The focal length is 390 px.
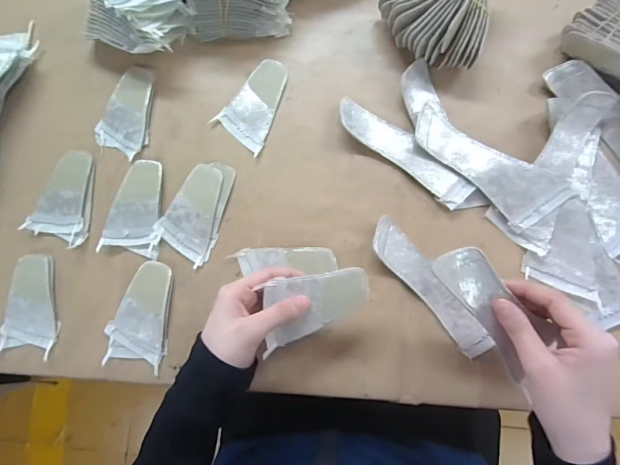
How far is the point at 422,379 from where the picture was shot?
0.39 meters

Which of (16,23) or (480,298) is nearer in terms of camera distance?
(480,298)

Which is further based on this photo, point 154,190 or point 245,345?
point 154,190

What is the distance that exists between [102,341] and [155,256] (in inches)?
3.94

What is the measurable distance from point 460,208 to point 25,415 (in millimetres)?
1282

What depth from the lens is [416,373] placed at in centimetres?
38.9

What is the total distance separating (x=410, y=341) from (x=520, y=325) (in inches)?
4.65

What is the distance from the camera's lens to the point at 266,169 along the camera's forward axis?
1.363ft

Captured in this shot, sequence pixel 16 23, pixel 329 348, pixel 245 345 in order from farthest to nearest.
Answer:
pixel 16 23 > pixel 329 348 > pixel 245 345

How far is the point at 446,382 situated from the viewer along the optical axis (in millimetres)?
383

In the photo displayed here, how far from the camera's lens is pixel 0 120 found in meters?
0.43

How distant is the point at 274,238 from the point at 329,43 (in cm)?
22.0

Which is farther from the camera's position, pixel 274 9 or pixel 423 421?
pixel 423 421

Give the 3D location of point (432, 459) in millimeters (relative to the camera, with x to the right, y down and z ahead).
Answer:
(133, 246, 426)

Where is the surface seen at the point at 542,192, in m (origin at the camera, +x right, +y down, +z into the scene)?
(0.224, -0.039, 0.380)

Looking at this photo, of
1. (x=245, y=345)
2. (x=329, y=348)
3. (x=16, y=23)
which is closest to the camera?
(x=245, y=345)

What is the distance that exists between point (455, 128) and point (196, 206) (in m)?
0.28

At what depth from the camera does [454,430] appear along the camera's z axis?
473 mm

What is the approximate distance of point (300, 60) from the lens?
1.397 feet

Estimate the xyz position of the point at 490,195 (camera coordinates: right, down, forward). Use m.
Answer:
(0.177, -0.036, 0.387)

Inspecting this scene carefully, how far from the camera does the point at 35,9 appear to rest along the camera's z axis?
17.84 inches

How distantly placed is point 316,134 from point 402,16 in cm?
13.8

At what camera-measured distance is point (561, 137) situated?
1.241 ft
